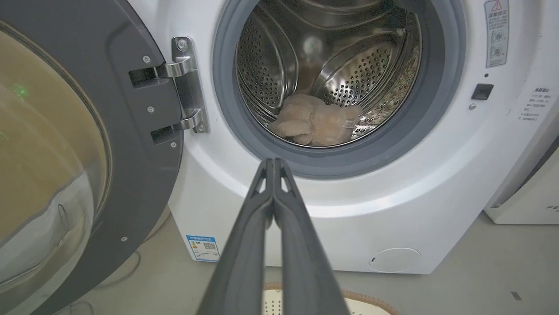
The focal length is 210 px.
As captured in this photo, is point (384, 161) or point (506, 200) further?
point (506, 200)

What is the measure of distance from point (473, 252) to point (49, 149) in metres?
0.903

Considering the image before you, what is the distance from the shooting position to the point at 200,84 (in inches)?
12.21

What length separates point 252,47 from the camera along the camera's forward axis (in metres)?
0.626

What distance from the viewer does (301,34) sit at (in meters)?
0.600

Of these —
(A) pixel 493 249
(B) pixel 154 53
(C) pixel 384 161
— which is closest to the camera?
(B) pixel 154 53

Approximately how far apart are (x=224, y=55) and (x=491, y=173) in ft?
1.487

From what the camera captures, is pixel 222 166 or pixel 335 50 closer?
pixel 222 166

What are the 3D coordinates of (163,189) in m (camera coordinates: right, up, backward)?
(-0.166, -0.054, -0.313)

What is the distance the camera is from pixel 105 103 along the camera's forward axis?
226mm

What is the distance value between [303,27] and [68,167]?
600 mm

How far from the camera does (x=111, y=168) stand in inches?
10.04

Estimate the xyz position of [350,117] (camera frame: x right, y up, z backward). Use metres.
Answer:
(0.186, 0.089, -0.545)

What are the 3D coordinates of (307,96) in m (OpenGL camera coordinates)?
(0.085, 0.157, -0.606)

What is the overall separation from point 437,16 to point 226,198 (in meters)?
0.417

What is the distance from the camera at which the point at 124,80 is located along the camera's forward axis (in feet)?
0.753

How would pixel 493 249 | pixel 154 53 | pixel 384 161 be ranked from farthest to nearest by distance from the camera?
pixel 493 249 > pixel 384 161 > pixel 154 53

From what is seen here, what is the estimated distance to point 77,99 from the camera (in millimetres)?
204

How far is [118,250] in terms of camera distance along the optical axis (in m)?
0.303

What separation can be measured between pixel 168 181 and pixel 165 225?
452mm

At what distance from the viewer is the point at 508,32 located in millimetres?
243

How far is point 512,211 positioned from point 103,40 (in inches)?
39.92

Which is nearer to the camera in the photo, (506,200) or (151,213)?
(151,213)
